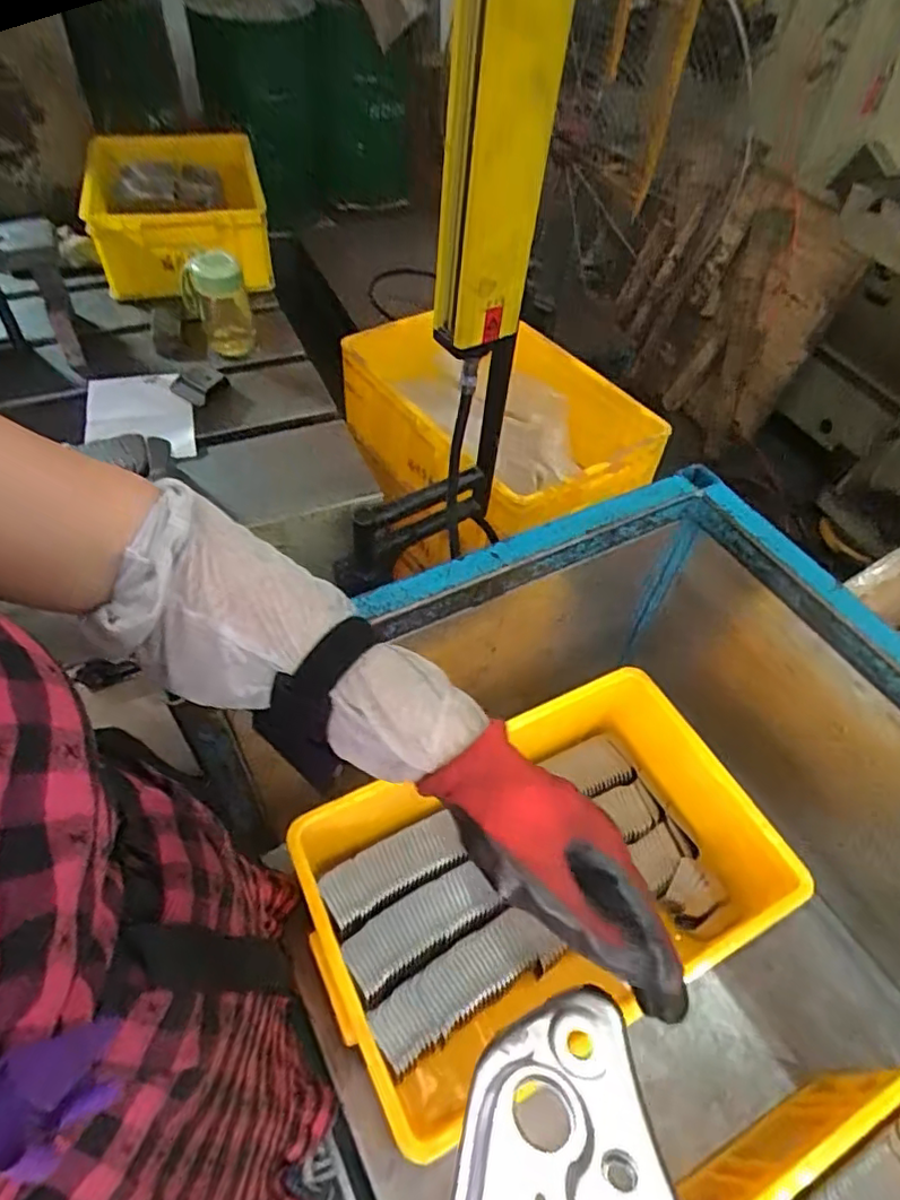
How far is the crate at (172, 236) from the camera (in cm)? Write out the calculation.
Endpoints: (79, 214), (267, 215)
True size ~ 30.9 cm
Size in the image = sqrt((267 - 79)**2 + (215 - 214)**2) = 188 px
Focal length ~ 660 px
Distance from the camera = focal length * true size / size in the image = 660 * 30.9 / 188 = 108.5 cm
